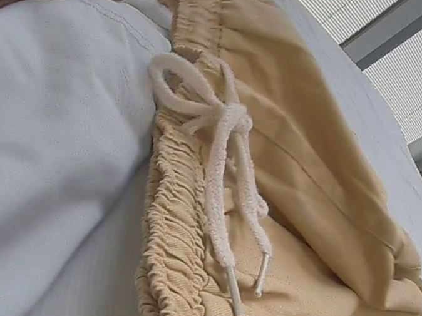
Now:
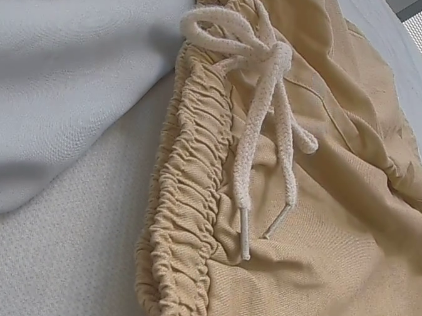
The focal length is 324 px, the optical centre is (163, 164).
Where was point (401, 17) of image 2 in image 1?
[361, 66]
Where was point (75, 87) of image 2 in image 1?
out of view
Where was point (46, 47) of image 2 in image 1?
out of view
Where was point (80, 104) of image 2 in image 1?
out of view
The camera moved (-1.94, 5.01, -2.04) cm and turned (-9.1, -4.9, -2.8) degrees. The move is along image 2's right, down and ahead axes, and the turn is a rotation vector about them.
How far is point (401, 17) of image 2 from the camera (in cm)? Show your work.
Match in image 1: (361, 66)
Lens distortion: too large to triangulate
Estimated depth ≈ 110.9 cm
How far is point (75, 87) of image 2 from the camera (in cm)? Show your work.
Match in image 1: out of view, so can't triangulate
Estimated depth ≈ 10.7 cm
